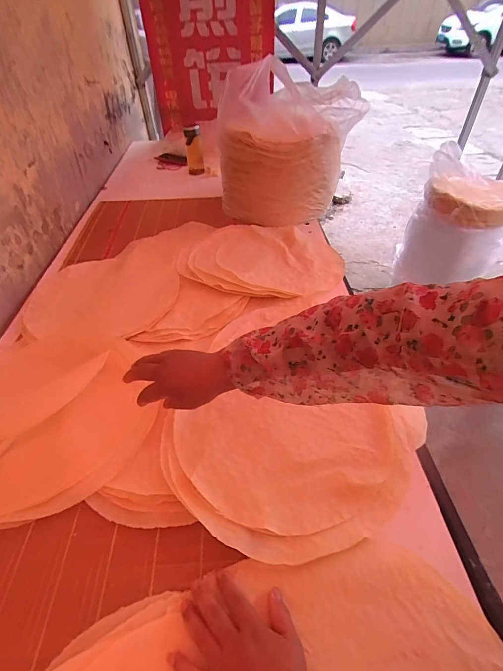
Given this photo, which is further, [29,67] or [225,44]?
[225,44]

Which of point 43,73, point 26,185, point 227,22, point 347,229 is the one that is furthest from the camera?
point 347,229

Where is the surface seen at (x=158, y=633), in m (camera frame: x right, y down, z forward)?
(-0.106, 0.339, 0.389)

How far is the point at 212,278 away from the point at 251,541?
583 mm

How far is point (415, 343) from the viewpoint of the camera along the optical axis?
302 mm

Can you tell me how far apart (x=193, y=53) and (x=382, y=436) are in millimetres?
2321

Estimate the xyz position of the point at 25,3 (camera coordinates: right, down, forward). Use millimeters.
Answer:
(-690, -1015, 1044)

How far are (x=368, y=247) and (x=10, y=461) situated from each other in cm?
249.3

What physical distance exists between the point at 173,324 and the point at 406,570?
589 millimetres

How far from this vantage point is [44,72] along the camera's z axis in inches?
44.38

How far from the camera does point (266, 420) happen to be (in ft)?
1.87

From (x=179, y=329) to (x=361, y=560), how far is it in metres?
0.52

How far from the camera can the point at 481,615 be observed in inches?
15.85

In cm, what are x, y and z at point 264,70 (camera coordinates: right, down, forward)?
(3.9, -82.2, 105.9)

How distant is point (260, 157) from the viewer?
3.370 feet

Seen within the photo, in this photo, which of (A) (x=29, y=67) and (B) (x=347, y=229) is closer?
(A) (x=29, y=67)

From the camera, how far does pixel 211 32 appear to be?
1967mm

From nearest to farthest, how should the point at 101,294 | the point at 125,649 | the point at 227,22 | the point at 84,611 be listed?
1. the point at 125,649
2. the point at 84,611
3. the point at 101,294
4. the point at 227,22

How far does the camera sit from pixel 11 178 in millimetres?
903

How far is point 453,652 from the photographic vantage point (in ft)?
1.25

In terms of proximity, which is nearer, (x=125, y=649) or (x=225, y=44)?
(x=125, y=649)

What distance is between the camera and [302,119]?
112.6 cm

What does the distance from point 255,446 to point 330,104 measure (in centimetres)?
111.8
